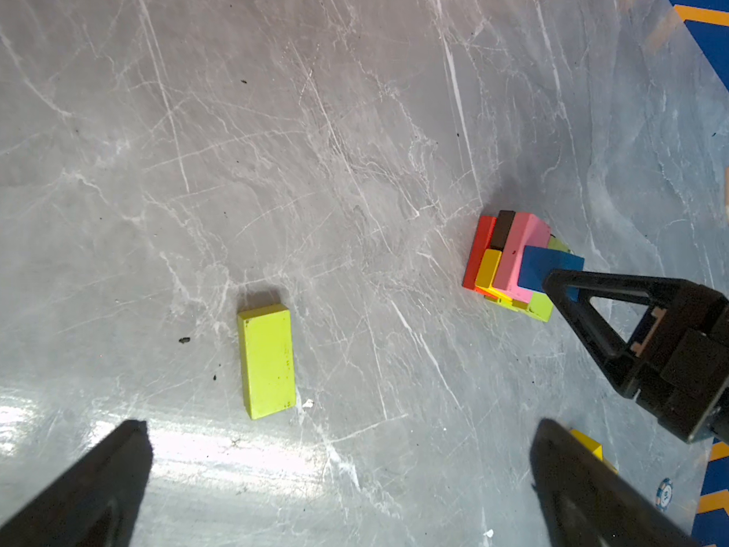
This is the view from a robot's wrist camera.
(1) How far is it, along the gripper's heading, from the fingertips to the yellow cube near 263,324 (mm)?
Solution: 126
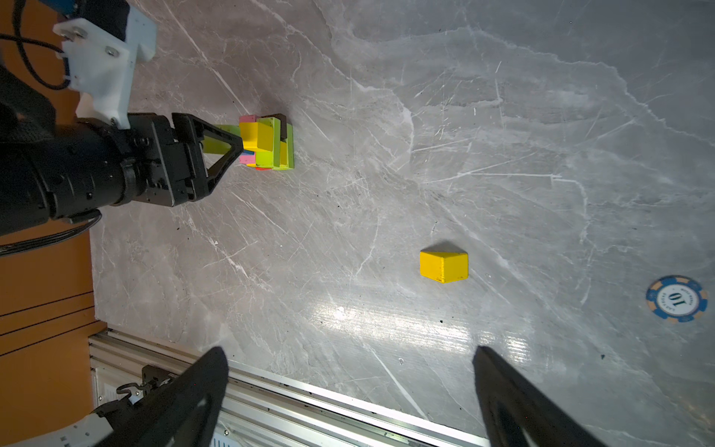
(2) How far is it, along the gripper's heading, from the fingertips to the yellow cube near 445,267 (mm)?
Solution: 165
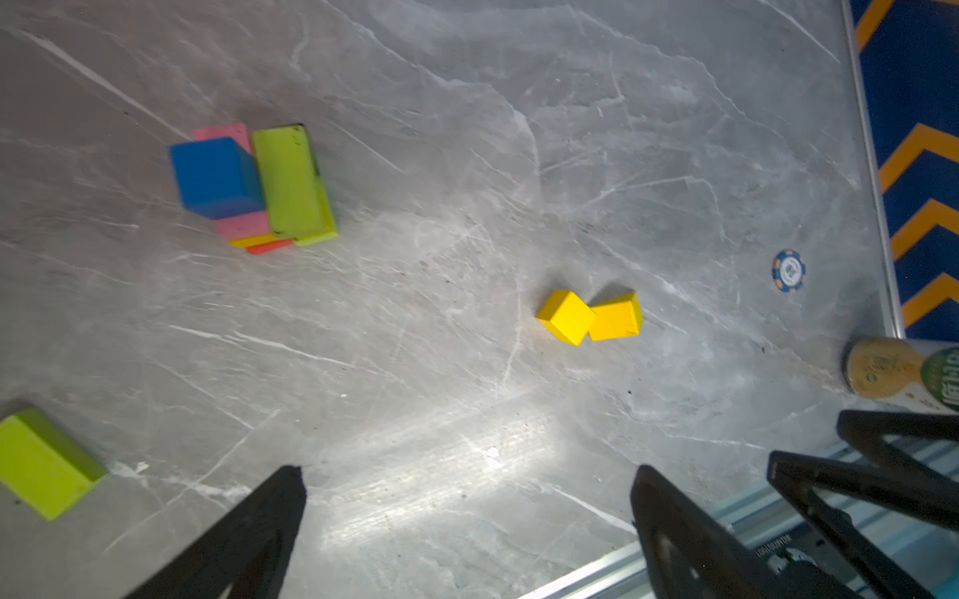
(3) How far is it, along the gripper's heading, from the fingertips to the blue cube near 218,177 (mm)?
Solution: 118
